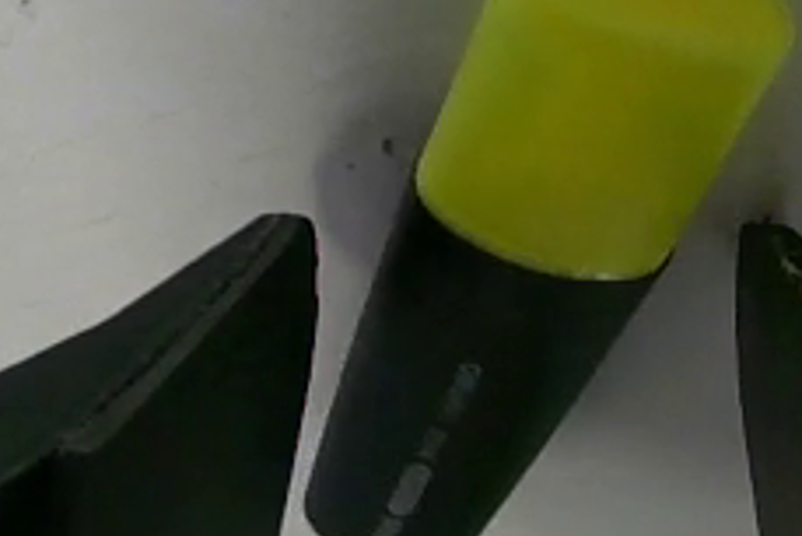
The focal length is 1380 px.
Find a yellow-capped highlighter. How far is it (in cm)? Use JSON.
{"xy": [621, 57], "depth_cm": 11.6}
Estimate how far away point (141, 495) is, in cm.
9.1
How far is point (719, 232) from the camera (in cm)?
14.9
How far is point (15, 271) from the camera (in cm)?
17.9
